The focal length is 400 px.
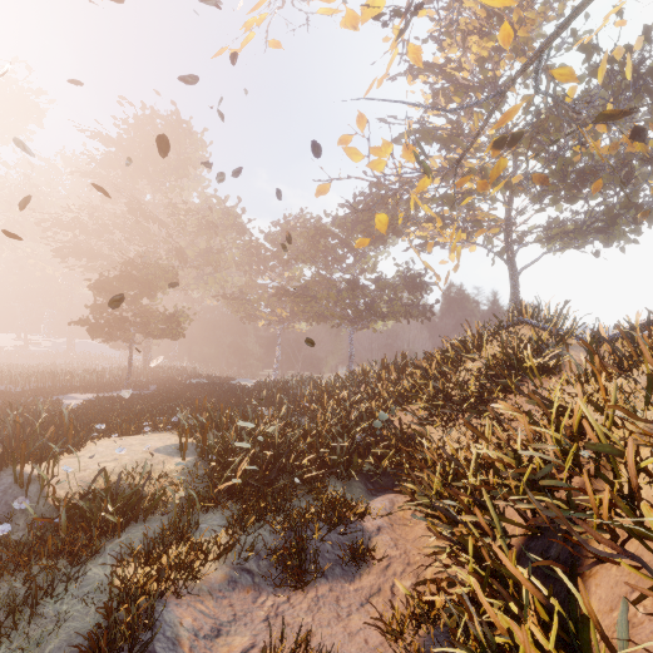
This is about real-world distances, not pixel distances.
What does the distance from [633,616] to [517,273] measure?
32576mm

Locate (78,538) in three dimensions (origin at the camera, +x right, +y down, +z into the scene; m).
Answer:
(-4.38, 3.75, 7.17)

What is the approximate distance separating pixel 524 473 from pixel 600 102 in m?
35.0

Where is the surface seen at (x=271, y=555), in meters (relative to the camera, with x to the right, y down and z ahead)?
(-1.03, 4.30, 7.53)

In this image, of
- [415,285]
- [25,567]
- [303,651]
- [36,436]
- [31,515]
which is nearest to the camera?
[303,651]

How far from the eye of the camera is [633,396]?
262 inches

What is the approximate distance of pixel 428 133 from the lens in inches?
1035

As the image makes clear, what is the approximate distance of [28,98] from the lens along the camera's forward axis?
5315 cm

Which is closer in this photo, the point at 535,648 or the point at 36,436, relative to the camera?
the point at 535,648

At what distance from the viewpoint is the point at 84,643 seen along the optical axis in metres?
4.95

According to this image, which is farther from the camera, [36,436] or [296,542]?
[36,436]

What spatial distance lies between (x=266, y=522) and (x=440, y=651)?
388 centimetres

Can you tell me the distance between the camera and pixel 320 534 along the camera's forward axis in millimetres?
7870

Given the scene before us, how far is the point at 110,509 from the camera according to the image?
806 cm

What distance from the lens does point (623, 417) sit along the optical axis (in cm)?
541

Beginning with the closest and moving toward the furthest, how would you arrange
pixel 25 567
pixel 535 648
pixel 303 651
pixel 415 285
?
1. pixel 535 648
2. pixel 303 651
3. pixel 25 567
4. pixel 415 285

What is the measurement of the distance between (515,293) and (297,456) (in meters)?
27.5

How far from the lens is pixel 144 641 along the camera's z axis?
4983 mm

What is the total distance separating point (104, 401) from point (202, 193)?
114 ft

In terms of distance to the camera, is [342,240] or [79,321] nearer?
[79,321]

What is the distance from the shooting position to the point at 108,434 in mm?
12858

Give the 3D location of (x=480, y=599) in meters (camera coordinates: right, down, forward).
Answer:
(1.82, 3.23, 4.71)

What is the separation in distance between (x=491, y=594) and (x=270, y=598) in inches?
142
